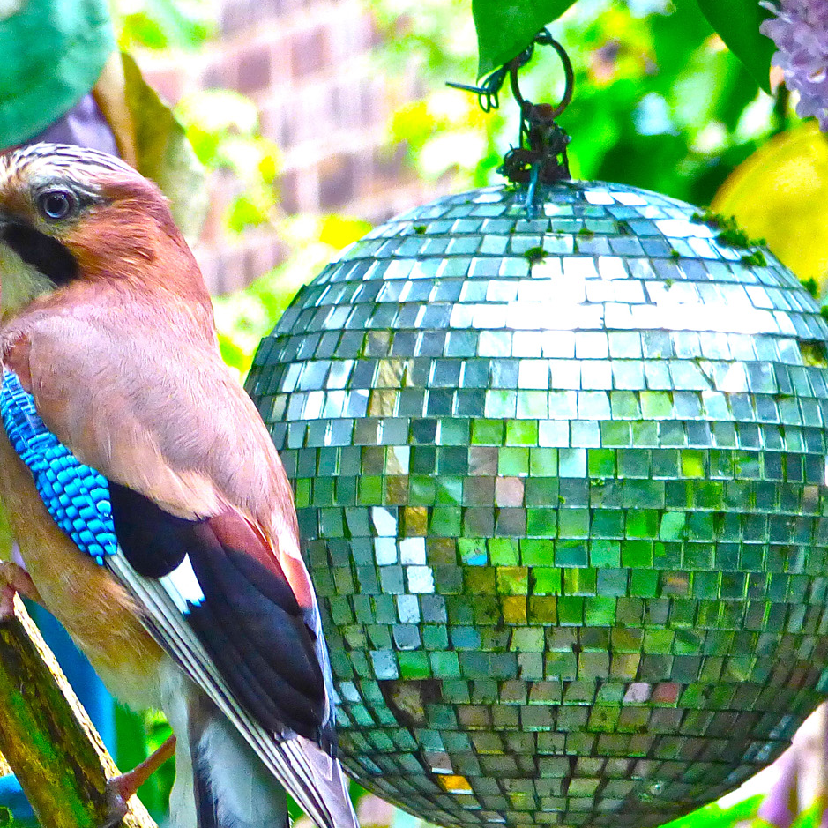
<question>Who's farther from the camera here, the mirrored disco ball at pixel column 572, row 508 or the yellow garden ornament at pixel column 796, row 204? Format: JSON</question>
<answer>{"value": "yellow garden ornament"}</answer>
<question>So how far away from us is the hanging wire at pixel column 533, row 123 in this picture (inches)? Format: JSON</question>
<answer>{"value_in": 38.2}</answer>
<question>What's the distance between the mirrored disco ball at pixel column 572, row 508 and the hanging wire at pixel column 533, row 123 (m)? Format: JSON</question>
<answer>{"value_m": 0.152}</answer>
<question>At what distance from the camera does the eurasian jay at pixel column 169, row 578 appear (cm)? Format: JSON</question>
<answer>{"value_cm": 86.2}</answer>
